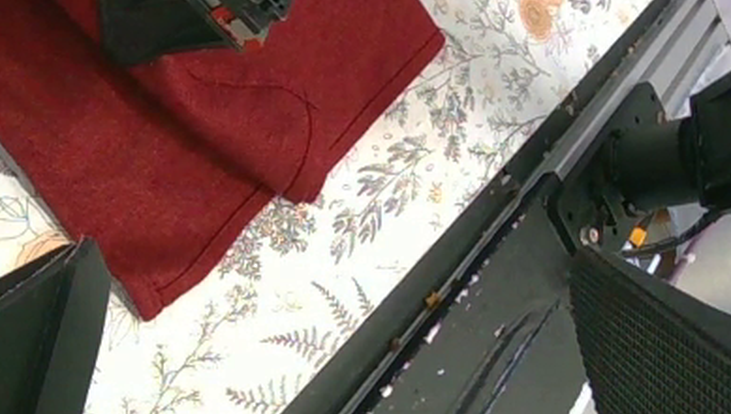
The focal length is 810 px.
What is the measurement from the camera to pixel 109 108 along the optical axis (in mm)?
346

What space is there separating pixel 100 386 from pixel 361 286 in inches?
6.02

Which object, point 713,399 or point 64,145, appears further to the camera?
point 64,145

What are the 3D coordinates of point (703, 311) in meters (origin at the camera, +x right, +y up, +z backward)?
(0.044, -0.014, -0.108)

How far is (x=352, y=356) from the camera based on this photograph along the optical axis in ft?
1.396

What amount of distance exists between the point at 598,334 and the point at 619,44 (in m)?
0.597

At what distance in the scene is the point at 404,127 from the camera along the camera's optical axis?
0.480 meters

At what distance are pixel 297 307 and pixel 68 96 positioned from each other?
0.490ft

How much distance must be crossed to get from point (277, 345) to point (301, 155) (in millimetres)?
96

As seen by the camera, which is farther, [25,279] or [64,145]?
[64,145]

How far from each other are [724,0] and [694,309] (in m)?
0.821

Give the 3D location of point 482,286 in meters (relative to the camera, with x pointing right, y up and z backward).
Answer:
(0.071, -0.048, -0.501)

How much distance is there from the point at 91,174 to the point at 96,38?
0.193 feet

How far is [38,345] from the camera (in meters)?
0.117

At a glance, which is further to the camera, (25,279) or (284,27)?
(284,27)

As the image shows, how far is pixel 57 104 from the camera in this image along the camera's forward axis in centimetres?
33.1

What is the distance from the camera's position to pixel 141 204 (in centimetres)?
35.0

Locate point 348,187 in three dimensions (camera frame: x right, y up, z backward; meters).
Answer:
(-0.010, 0.011, -0.441)

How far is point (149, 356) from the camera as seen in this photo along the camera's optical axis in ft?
1.136

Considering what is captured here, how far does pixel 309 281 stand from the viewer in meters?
0.411

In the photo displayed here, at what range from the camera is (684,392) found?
10.1cm

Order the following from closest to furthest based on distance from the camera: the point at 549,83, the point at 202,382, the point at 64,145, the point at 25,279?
the point at 25,279
the point at 64,145
the point at 202,382
the point at 549,83

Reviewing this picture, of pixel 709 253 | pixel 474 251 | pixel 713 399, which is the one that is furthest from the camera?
pixel 709 253
